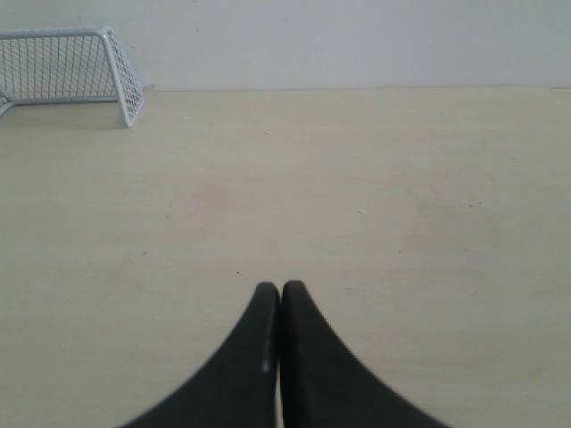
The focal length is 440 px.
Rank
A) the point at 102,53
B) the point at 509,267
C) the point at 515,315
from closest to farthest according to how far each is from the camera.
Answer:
the point at 515,315 → the point at 509,267 → the point at 102,53

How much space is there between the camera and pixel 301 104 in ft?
2.036

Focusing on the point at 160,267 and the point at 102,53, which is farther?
the point at 102,53

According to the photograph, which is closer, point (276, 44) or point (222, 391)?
point (222, 391)

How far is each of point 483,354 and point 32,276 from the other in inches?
13.75

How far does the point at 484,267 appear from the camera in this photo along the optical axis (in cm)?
36.1

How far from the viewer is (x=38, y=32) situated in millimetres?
504

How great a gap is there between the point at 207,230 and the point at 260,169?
111 millimetres

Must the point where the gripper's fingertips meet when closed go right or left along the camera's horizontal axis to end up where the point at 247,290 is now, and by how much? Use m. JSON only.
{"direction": "left", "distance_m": 0.028}

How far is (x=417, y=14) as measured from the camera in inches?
23.07

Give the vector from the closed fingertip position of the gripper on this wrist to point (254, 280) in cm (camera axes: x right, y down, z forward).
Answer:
(-2.3, 3.6, 23.4)

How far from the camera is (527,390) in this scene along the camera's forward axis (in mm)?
275

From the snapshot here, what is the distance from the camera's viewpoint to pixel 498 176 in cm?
46.3

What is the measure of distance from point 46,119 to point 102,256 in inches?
12.62

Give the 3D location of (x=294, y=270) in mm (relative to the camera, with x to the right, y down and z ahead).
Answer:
(9, 61, 362)

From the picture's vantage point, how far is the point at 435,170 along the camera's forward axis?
47.7 centimetres

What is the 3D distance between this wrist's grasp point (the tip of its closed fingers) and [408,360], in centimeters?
20.7

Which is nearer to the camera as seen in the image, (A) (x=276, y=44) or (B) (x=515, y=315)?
(B) (x=515, y=315)

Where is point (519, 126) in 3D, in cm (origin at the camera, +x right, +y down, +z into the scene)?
(29.2, -8.7, 55.2)

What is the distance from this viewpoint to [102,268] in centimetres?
37.0

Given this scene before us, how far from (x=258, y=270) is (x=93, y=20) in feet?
1.508

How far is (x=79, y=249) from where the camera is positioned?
39.1 centimetres

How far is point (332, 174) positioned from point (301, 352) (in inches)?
15.77

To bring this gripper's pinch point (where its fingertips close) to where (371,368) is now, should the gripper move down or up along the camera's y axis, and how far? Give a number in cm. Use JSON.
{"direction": "down", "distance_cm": 8.1}

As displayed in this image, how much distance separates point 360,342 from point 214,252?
0.147 meters

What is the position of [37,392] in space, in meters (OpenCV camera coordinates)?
(-0.158, 0.126, 0.284)

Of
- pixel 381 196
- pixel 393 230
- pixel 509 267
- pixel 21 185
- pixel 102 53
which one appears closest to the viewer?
pixel 509 267
